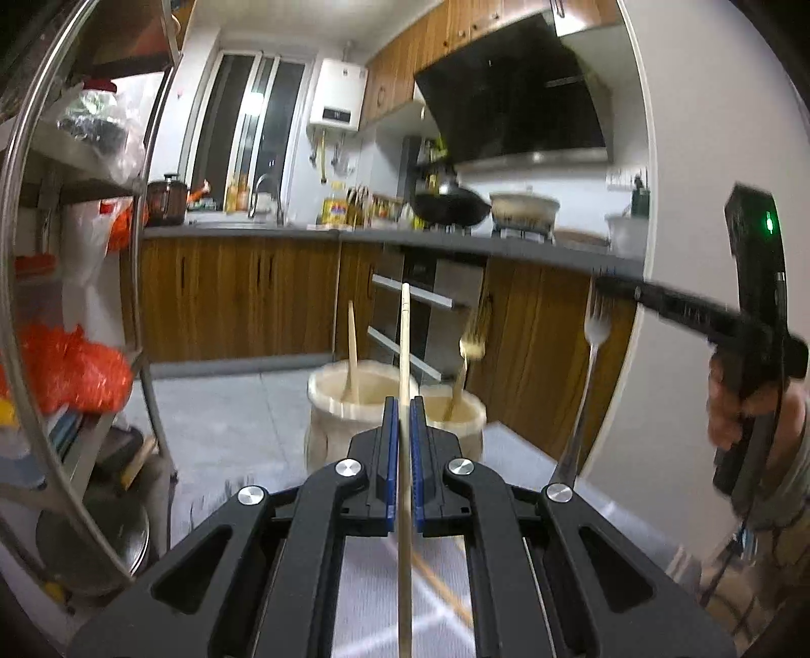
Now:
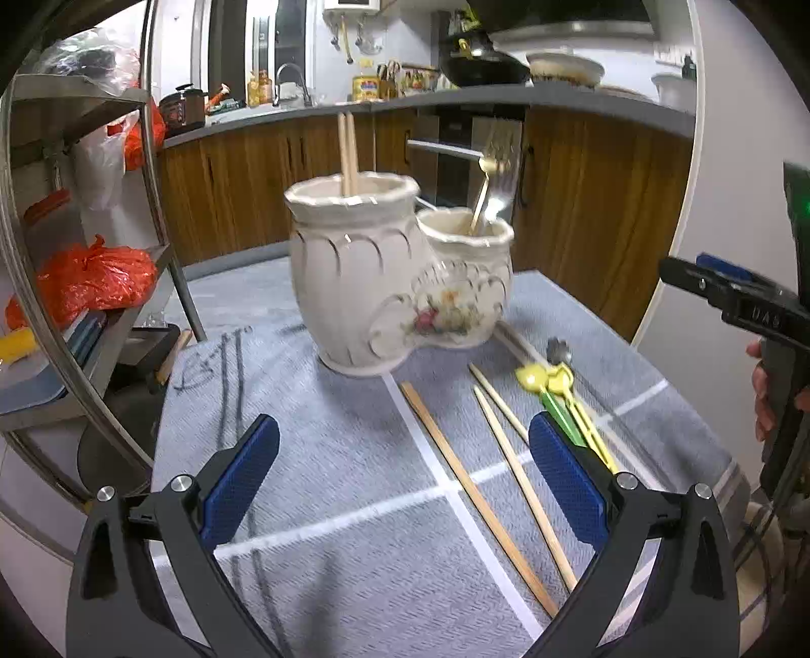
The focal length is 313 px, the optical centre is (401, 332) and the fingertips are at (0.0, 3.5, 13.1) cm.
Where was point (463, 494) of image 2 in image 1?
[457, 617]
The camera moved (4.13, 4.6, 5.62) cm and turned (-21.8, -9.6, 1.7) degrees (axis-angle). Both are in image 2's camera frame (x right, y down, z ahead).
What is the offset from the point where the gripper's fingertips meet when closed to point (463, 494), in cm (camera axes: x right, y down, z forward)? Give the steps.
Same point in image 1: (457, 617)
Lens distortion: too large to triangulate
Depth by eye ≈ 16.0 cm
Right of the camera ≈ 3.6 cm
Down from the camera ≈ 9.4 cm
From the fingertips = (right, down, depth) − fingertips = (3.6, 9.4, 16.0) − (0.0, 3.5, 13.1) = (3.6, 5.9, 2.9) cm
Between the fingers? no
